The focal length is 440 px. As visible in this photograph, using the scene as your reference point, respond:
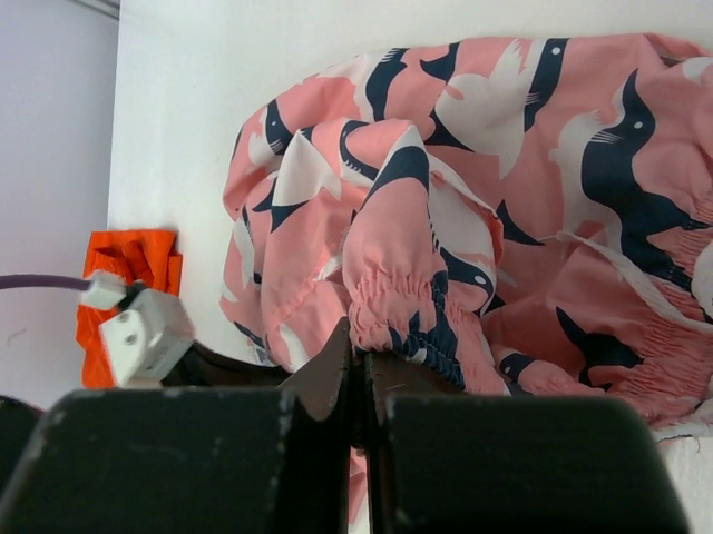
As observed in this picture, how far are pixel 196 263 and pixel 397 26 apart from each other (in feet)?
1.186

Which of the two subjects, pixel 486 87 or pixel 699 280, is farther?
pixel 486 87

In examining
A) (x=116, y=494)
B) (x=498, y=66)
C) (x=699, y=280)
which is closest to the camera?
(x=116, y=494)

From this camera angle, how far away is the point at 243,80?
0.497m

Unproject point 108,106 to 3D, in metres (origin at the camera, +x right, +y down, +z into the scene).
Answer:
(-0.455, -0.309, 0.821)

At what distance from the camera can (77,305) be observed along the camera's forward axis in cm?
80.9

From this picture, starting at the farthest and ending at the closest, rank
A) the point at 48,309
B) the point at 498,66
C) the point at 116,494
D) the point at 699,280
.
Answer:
the point at 48,309 → the point at 498,66 → the point at 699,280 → the point at 116,494

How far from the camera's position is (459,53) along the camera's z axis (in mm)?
315

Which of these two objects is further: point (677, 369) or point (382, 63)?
point (382, 63)

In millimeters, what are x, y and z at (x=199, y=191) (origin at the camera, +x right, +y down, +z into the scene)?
(-191, -99, 553)

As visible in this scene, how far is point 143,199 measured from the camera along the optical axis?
2.187 feet

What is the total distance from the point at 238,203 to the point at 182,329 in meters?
0.264

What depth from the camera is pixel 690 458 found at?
0.221 metres

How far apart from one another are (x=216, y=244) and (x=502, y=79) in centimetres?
36.4

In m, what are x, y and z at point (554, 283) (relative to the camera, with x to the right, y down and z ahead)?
(0.128, 0.009, 0.269)

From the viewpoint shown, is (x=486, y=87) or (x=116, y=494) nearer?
(x=116, y=494)

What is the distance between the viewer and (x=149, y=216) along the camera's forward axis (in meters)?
0.649

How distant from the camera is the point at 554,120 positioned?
273mm

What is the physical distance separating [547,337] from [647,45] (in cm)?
17.7

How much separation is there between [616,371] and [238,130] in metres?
0.437

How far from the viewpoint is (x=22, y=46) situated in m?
0.722

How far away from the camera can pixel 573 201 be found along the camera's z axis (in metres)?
0.264

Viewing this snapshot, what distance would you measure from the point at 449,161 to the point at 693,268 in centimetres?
16.7
